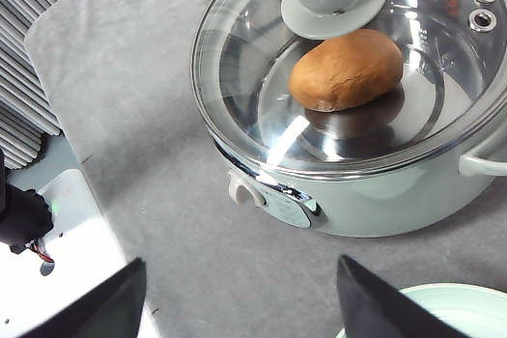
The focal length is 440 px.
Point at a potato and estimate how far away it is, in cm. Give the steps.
Pixel: (354, 67)
Edge pixels: (289, 90), (401, 53)
Size in pixels = √((401 − 289)² + (90 − 53)²) = 118 px
Actual size ≈ 9.3 cm
Depth = focal length × actual size / size in pixels = 440 × 9.3 / 118 = 34.7 cm
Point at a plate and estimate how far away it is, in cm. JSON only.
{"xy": [496, 318], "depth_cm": 31.1}
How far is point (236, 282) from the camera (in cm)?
40.6
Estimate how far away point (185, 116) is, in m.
0.516
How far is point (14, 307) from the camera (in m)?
0.486
